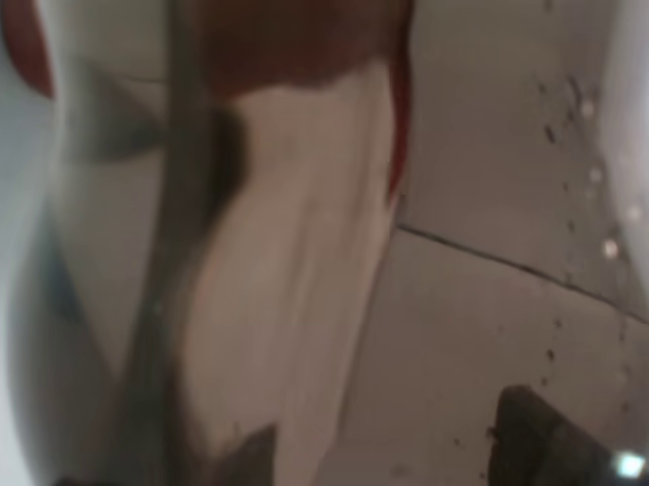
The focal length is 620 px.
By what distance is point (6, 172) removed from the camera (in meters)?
0.25

